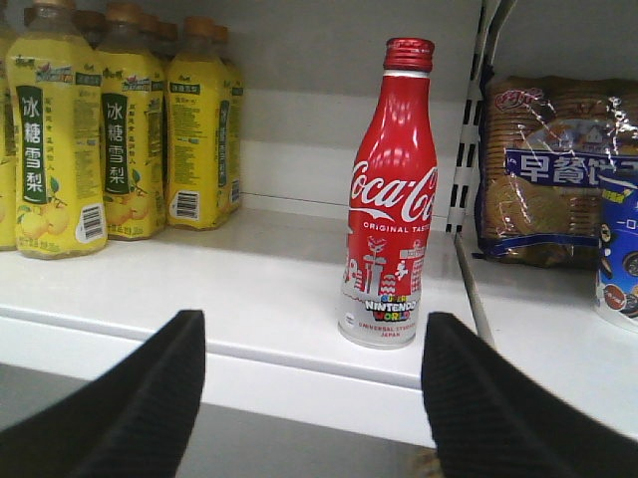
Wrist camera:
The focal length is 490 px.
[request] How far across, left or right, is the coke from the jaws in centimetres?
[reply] Right 4.3 cm.
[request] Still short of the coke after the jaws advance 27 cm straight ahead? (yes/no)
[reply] No.
